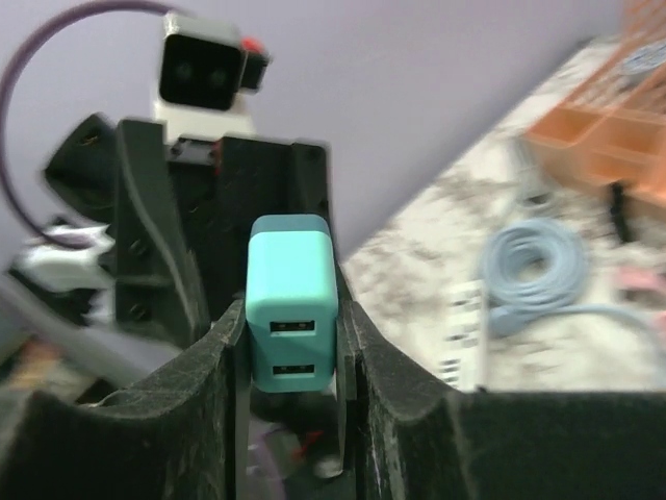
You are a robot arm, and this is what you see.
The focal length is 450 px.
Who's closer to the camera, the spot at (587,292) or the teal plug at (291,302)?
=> The teal plug at (291,302).
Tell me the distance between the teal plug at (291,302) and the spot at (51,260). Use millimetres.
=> 447mm.
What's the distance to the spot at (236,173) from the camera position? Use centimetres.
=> 23.9cm.
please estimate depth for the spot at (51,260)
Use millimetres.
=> 465mm.
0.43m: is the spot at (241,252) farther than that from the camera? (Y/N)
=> N.
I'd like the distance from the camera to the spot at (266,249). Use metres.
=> 0.137m.
